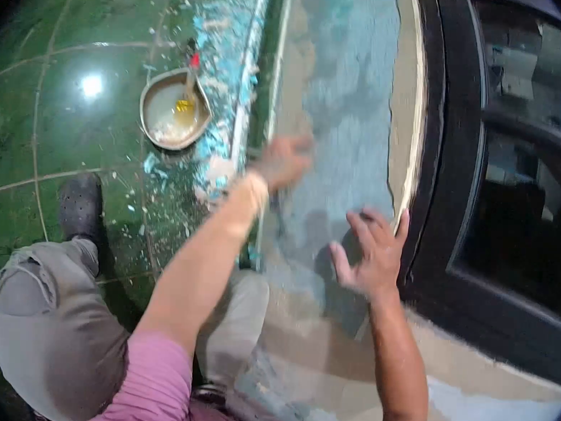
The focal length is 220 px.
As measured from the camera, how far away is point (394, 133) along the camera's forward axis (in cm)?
29.1

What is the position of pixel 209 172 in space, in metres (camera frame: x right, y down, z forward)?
(-0.194, -0.105, 0.580)

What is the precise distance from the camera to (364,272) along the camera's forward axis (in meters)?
0.290

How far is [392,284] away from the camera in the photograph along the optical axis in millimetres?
300

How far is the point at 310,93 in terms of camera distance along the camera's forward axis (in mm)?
413

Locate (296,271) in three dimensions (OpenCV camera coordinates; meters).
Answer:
(0.039, 0.148, 0.522)

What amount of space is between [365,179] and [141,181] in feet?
1.647

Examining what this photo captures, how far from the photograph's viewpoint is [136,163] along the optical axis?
44.3 cm

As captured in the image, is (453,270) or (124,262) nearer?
(453,270)

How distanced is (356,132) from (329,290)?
12.60 inches

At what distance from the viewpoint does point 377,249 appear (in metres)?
0.287

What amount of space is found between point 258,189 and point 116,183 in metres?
0.379

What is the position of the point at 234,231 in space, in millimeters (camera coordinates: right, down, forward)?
(-62, 28, 299)

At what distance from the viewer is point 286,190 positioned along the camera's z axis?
35.1cm

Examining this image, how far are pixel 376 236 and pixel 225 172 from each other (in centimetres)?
44.8

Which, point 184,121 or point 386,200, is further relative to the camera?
point 184,121

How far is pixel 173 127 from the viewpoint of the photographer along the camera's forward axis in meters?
0.459

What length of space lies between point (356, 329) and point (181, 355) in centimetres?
35.2

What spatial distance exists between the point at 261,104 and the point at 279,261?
0.422 metres

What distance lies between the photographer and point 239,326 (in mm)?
484
